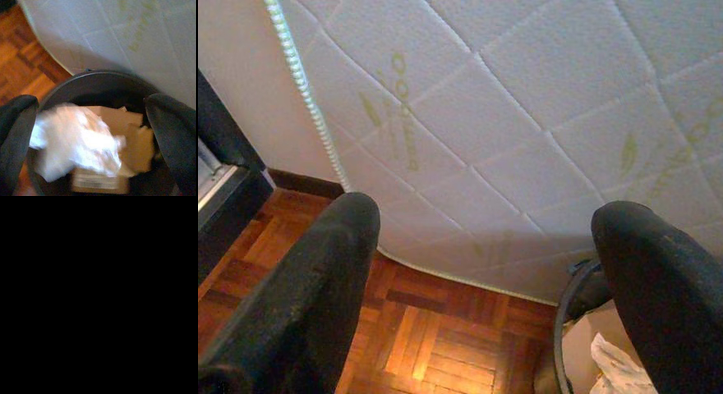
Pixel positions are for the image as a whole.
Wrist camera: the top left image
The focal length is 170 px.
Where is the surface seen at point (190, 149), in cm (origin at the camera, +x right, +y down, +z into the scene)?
(3.7, 2.1, 6.9)

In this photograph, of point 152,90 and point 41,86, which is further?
point 41,86

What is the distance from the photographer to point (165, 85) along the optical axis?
11.85 inches

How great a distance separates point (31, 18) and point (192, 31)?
18.08 inches

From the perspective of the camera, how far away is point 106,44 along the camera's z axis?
1.054 feet

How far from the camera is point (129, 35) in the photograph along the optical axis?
26.0 centimetres

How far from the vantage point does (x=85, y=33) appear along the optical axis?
337mm

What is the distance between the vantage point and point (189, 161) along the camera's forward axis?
0.229 feet

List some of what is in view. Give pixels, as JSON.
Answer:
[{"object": "crumpled white paper", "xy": [74, 140]}]

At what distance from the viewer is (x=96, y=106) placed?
380 millimetres

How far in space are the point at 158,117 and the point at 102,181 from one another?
0.277 m

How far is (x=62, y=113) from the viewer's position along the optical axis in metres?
0.311

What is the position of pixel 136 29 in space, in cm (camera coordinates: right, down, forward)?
(5.6, -10.0, 24.2)

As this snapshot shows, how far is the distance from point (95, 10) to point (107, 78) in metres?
0.126

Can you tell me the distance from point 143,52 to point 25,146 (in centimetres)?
23.9

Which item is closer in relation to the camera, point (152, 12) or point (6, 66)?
point (152, 12)

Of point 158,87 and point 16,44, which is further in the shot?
point 16,44

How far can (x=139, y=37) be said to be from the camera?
0.250 m
